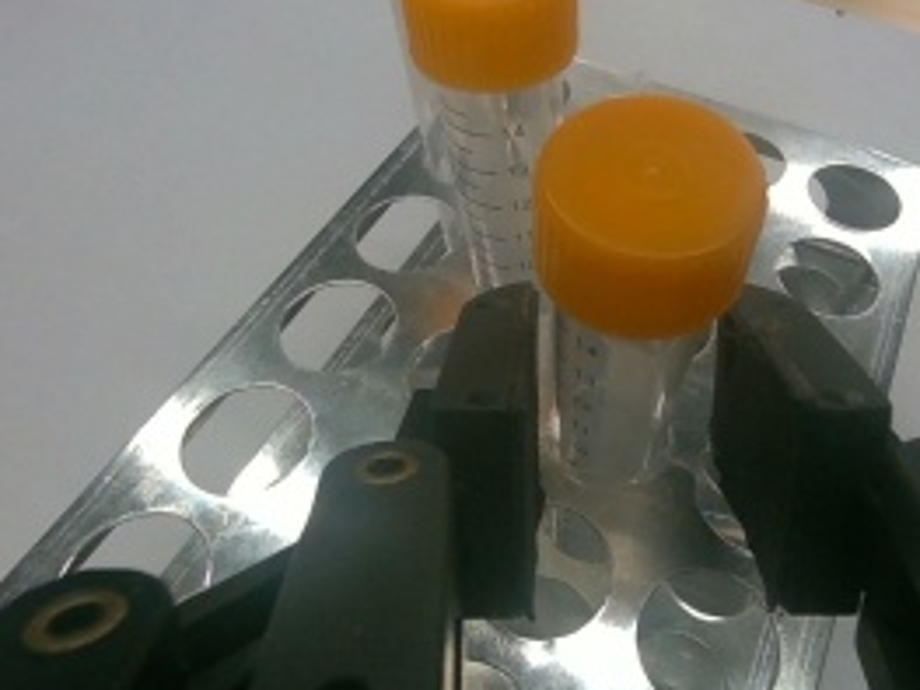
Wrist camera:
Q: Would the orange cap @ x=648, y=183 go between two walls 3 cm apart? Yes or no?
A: Yes
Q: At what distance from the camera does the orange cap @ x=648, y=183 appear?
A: Around 6.4 cm
